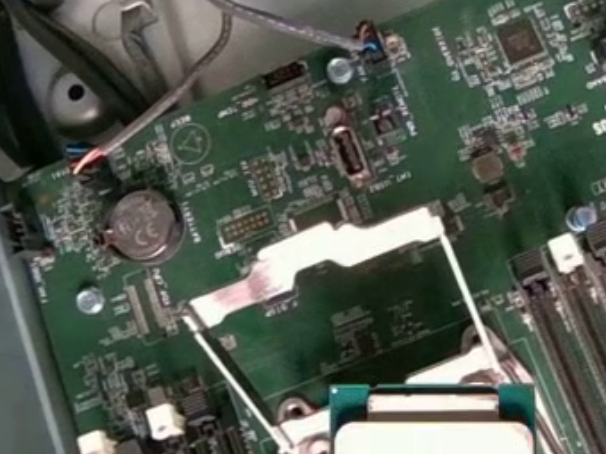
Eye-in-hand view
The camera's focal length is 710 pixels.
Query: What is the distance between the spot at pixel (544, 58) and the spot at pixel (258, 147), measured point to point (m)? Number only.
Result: 0.088
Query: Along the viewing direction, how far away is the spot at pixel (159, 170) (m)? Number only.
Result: 0.219
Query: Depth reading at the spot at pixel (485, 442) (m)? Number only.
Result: 0.137
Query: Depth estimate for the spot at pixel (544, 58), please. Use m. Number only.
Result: 0.196
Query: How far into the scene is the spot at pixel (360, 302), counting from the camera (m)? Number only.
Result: 0.203
